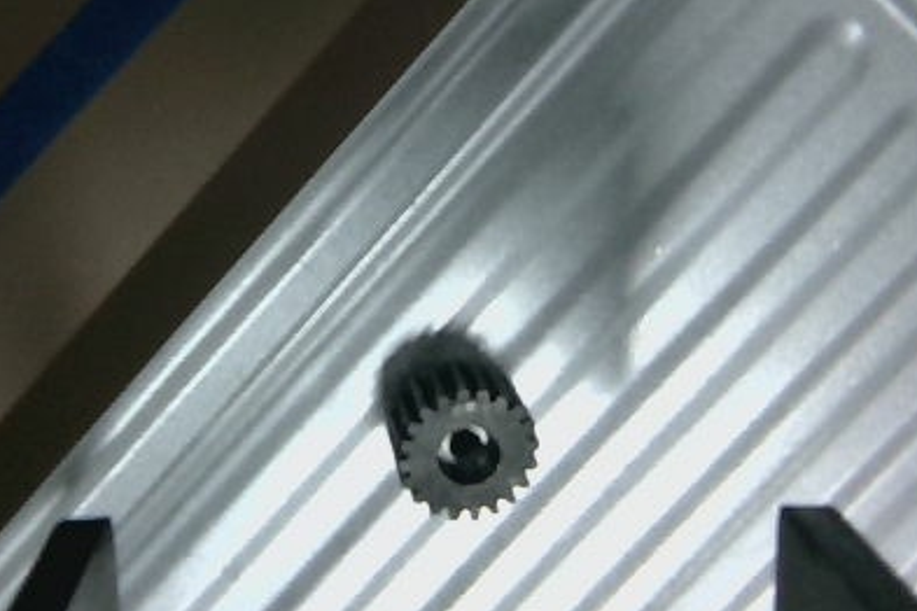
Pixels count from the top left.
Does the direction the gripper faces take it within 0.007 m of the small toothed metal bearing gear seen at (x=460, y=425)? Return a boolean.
false
